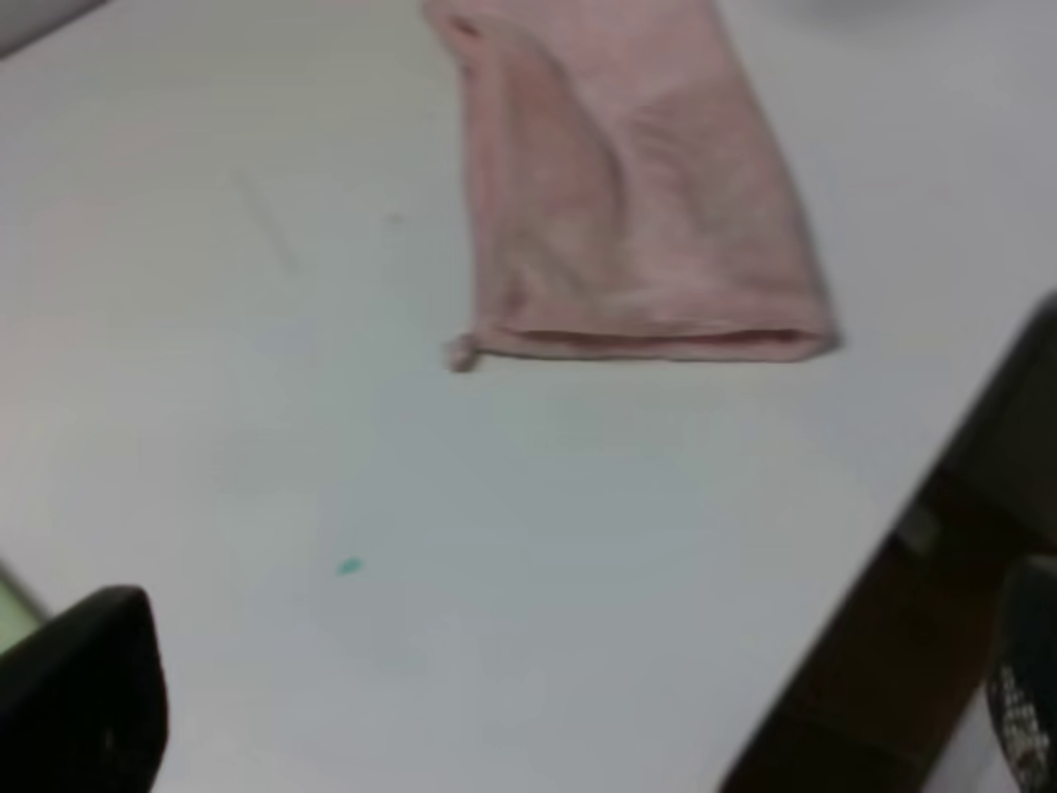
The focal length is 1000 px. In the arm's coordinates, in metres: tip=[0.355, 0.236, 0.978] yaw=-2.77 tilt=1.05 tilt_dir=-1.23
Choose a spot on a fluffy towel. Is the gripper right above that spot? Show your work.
Fluffy towel: at (636, 213)
Going straight down, the gripper lands: below the image
Gap right in the image ≈ 0.060 m
Gap up in the image ≈ 0.333 m
Image right, in the arm's axes = (cos(yaw), sin(yaw)) = (cos(-2.77), sin(-2.77)) = (-0.932, -0.363)
Image up, in the arm's axes = (-sin(yaw), cos(yaw)) = (0.363, -0.932)
Move = gap right × image right + gap up × image up = 0.060 × (-0.932, -0.363) + 0.333 × (0.363, -0.932) = (0.065, -0.332) m
New position = tip + move = (0.355, 0.236) + (0.065, -0.332) = (0.420, -0.096) m
Distance to move = √(0.065² + (-0.332)²) = 0.338 m
Lined up (within 0.02 m)? 0.338 ≥ 0.02, so no
